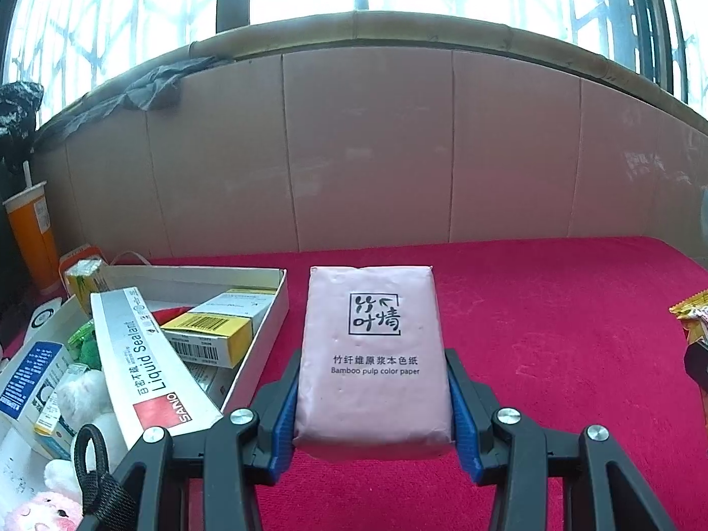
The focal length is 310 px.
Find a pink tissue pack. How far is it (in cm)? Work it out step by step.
Pixel: (373, 354)
Edges: (301, 363), (445, 362)
Span in the image = sqrt((445 - 301)**2 + (363 - 362)**2) = 144 px
Actual span ~ 4.3 cm
Distance from the camera = focal length * actual span / span in the image = 310 * 4.3 / 144 = 9.3 cm
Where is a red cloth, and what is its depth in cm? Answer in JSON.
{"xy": [555, 329], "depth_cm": 23.0}
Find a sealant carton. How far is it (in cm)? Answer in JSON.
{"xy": [145, 364], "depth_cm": 10.9}
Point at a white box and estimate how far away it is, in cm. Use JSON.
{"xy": [272, 308], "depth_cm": 21.3}
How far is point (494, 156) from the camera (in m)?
0.34
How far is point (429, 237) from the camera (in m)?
0.39
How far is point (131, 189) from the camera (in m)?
0.32
